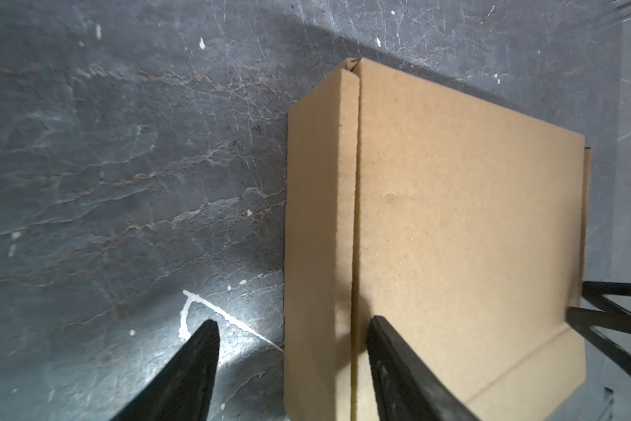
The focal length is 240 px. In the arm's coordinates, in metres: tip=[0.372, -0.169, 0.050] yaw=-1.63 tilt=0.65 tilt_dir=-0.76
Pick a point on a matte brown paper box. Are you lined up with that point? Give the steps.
Matte brown paper box: pixel (438, 189)
Going straight down, the gripper lands at: (259, 300)
Offset right in the image ≈ 0.071 m
Offset up in the image ≈ 0.055 m
Image right, in the arm's axes = (cos(yaw), sin(yaw)) = (cos(-1.63), sin(-1.63)) = (-0.059, -0.998)
Image up, in the arm's axes = (-sin(yaw), cos(yaw)) = (0.998, -0.059)
Move = offset right × image right + offset up × image up = 0.071 × (-0.059, -0.998) + 0.055 × (0.998, -0.059) = (0.051, -0.074) m
Target = tip + move = (0.372, -0.169) + (0.051, -0.074) = (0.423, -0.243) m
Length of the move = √(0.051² + (-0.074)²) = 0.090 m
Lined up (within 0.02 m)? 0.090 ≥ 0.02, so no
